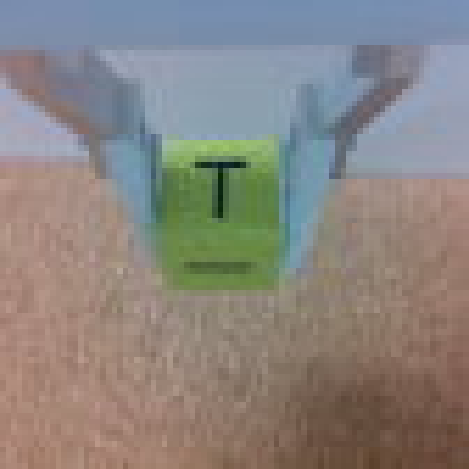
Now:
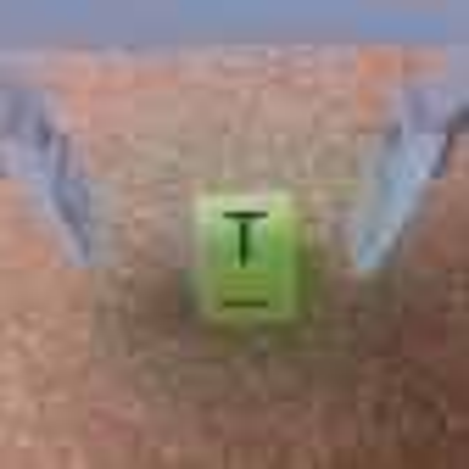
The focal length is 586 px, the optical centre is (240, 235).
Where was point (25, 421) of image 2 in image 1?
out of view
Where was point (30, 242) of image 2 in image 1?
[40, 392]
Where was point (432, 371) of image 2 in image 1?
out of view
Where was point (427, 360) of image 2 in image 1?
out of view
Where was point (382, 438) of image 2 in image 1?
out of view
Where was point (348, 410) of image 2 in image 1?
out of view
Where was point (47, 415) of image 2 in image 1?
out of view
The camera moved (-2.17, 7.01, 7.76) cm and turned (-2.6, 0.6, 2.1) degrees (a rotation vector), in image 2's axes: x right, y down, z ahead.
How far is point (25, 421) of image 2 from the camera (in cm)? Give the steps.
Match in image 1: out of view, so can't triangulate
Depth ≈ 20.0 cm
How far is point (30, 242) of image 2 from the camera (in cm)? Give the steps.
Match in image 1: (40, 392)
Lens distortion: small
Without the rotation = (40, 392) rotated by (2.6, -0.6, -2.1) degrees = (41, 372)
Disparity in y = 372 - 242 = 130 px
Pixels from centre = 372 - 235 = 137 px
Depth = (focal length · move down - pixels from centre · move ahead) / disparity = (586 · 7.01 - 137 · 7.76) / 130 = (4107.86 - 1063.12) / 130 = 3044.74 / 130 = 23.4 cm
